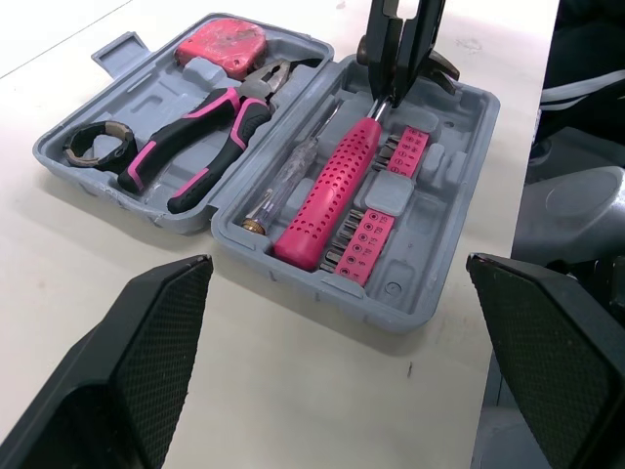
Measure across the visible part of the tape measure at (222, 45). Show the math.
Physical size ≈ 6.1 cm
Edges: (189, 36), (263, 56)
Apparent size = √((263 − 189)² + (56 − 36)²) = 77 px
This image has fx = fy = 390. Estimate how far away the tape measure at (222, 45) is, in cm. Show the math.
Depth = focal length × physical size / apparent size = 390 × 6.1 / 77 = 30.9 cm
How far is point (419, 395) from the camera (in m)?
0.167
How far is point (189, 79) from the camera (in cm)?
28.6
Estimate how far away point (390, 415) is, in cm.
16.3
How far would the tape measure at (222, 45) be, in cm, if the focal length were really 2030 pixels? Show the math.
Depth = focal length × physical size / apparent size = 2030 × 6.1 / 77 = 160.8 cm
